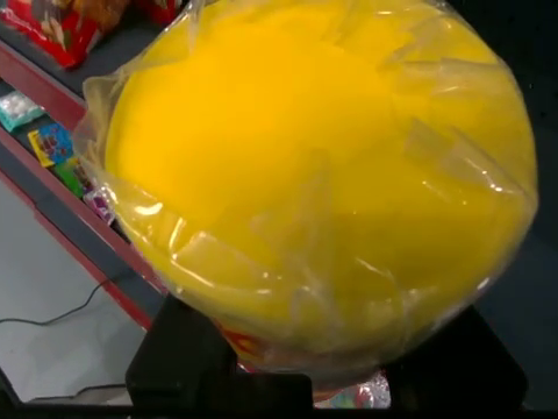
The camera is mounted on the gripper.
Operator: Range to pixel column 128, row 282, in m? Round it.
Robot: 1.14 metres
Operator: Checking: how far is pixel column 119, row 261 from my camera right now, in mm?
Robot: 1174 millimetres
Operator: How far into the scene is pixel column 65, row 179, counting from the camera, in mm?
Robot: 852 millimetres
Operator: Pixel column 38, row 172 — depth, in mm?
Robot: 907 millimetres
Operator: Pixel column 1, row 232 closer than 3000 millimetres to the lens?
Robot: yes
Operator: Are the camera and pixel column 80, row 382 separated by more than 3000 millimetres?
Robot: no
